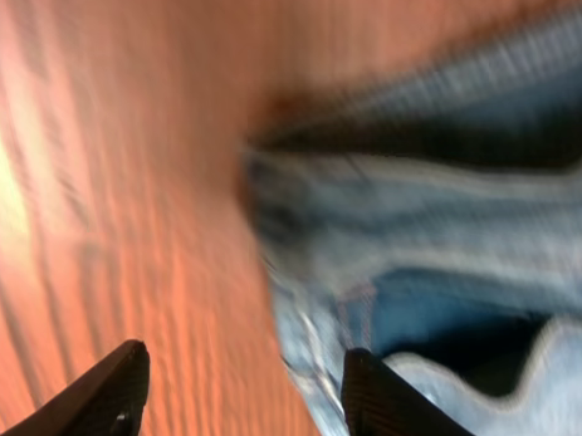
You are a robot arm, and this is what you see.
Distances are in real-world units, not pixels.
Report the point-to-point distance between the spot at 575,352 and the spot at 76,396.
7.9 inches.
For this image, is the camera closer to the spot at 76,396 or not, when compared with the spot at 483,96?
Yes.
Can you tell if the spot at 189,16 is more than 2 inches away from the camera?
Yes.
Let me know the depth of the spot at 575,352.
7.3 inches.
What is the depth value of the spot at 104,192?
4.9 inches.
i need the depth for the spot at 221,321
6.1 inches.
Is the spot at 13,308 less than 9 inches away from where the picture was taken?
Yes.
